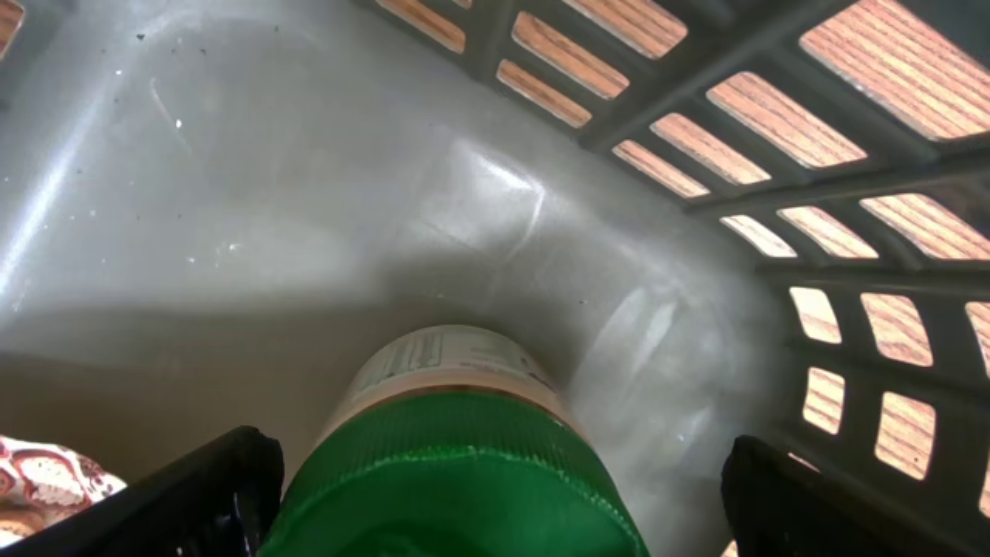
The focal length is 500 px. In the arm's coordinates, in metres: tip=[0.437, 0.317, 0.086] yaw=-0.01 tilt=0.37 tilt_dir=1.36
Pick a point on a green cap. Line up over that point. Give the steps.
Green cap: at (452, 477)
Spot straight below the gripper: (492, 458)
Gap right in the image ≈ -0.008 m
Gap up in the image ≈ 0.009 m, after correcting for the viewing angle (in raw pixels, the point is below the landing spot)
Image right, in the arm's axes = (cos(yaw), sin(yaw)) = (cos(-0.01), sin(-0.01)) = (1.000, -0.010)
Image up, in the arm's axes = (-sin(yaw), cos(yaw)) = (0.010, 1.000)
Move = gap right × image right + gap up × image up = -0.008 × (1.000, -0.010) + 0.009 × (0.010, 1.000) = (-0.008, 0.009) m
New position = tip + move = (0.437, 0.317) + (-0.008, 0.009) = (0.429, 0.326) m
Distance to move = √((-0.008)² + 0.009²) = 0.012 m
Lined up before moving (within 0.02 m)? 0.012 < 0.02, so yes
